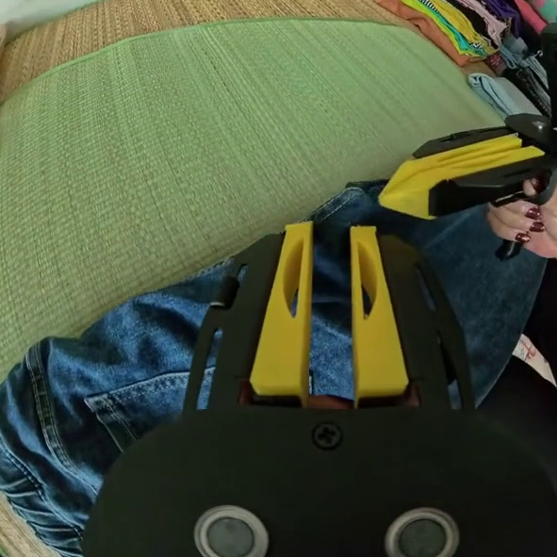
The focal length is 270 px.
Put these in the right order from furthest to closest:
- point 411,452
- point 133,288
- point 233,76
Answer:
point 233,76 > point 133,288 > point 411,452

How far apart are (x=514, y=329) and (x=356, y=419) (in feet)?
1.830

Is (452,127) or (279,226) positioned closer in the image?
(279,226)

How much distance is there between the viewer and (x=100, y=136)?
376 millimetres

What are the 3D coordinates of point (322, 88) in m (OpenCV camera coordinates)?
(0.090, -0.446, 0.515)

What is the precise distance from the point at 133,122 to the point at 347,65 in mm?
575

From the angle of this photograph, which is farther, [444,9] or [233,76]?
[444,9]

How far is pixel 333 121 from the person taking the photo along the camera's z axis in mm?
497

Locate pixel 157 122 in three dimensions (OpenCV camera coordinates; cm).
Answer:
(-23.0, -26.5, 40.4)

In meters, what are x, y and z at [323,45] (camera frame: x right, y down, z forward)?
(0.101, -0.661, 0.562)

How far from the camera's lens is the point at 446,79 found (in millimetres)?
685

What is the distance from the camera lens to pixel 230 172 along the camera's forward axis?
417mm

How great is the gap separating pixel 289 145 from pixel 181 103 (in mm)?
230

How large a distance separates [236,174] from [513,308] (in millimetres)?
599

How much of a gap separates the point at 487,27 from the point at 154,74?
130.9cm

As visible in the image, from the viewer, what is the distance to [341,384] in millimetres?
320

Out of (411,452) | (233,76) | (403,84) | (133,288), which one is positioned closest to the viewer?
(411,452)

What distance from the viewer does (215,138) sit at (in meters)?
0.424

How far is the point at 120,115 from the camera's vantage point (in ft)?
1.284

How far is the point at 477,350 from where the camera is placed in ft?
1.200

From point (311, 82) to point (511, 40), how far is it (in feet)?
4.535

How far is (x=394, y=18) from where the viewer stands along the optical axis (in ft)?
2.474

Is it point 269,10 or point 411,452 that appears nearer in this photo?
point 411,452
